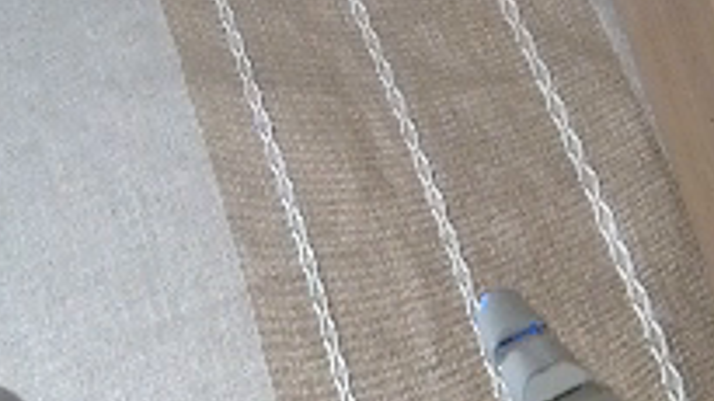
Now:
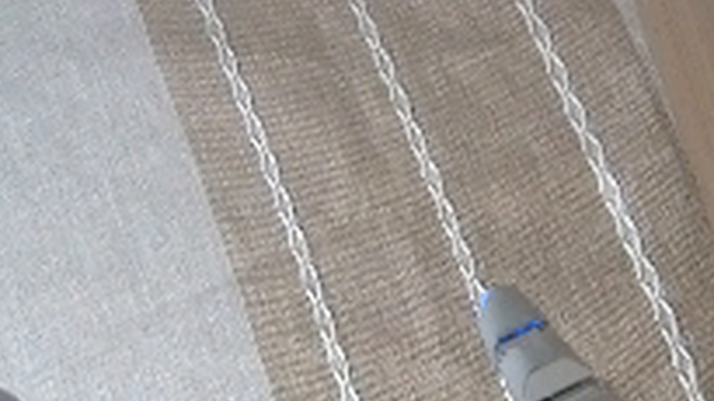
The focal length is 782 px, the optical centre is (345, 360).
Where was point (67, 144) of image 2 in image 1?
[103, 167]
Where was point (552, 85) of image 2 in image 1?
[551, 121]
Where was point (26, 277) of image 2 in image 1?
[54, 285]
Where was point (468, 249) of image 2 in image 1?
[467, 268]
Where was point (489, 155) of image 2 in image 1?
[490, 182]
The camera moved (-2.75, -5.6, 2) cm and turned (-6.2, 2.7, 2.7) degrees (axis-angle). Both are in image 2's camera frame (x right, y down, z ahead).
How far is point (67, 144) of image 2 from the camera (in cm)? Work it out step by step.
In image 1: (103, 167)
Lens distortion: small, but non-square pixels can throw off triangulation
Depth by eye: about 63.1 cm
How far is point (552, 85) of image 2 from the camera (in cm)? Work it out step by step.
In image 1: (551, 121)
Lens distortion: small, but non-square pixels can throw off triangulation
Depth by eye: about 54.8 cm
